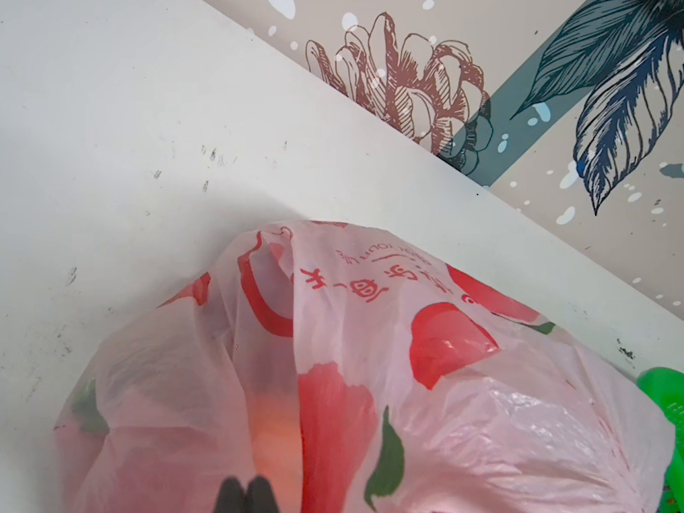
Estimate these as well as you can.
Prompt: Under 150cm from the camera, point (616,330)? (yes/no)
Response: yes

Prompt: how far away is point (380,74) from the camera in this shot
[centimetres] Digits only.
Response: 57.2

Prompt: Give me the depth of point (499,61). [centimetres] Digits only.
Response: 56.4

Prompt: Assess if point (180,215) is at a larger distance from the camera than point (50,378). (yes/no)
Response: yes

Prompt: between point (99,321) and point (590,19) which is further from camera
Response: point (590,19)

